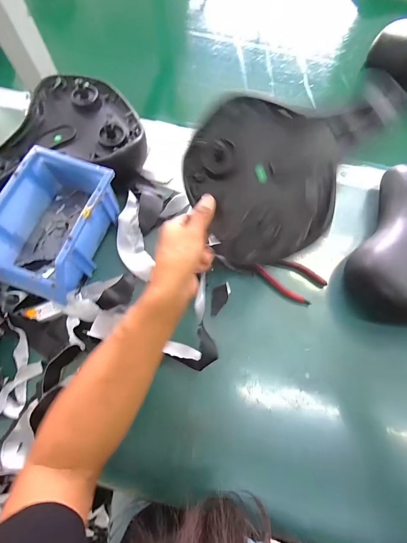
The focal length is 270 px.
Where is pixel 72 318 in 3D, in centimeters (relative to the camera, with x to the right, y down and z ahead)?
(-17.9, 6.5, 36.8)

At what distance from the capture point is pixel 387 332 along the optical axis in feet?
1.25

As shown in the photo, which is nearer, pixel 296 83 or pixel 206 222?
pixel 206 222

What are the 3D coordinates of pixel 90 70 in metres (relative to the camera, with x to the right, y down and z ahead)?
(-0.837, -1.480, 2.115)

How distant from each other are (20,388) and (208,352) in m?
0.24

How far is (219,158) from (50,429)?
32.1cm

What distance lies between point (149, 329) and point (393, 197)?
0.40m

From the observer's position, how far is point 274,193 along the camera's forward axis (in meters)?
0.31

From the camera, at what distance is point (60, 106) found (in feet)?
1.46

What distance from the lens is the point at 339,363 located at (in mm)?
392

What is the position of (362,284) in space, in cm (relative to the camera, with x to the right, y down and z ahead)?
(21.7, 1.9, 36.9)

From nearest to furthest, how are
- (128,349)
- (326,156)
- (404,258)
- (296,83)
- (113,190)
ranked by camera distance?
(128,349) → (326,156) → (404,258) → (113,190) → (296,83)

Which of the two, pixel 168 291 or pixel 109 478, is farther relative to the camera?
pixel 109 478

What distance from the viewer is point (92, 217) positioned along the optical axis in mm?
360

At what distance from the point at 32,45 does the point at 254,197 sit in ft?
1.30

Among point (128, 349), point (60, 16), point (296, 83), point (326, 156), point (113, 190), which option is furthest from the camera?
point (60, 16)

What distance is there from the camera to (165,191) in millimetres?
442

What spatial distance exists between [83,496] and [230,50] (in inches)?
30.32

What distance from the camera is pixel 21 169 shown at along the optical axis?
14.29 inches

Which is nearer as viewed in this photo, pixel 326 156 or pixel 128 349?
pixel 128 349

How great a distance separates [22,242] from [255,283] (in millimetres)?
341

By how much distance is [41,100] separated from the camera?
432mm

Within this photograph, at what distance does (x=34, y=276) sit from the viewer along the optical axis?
345 mm
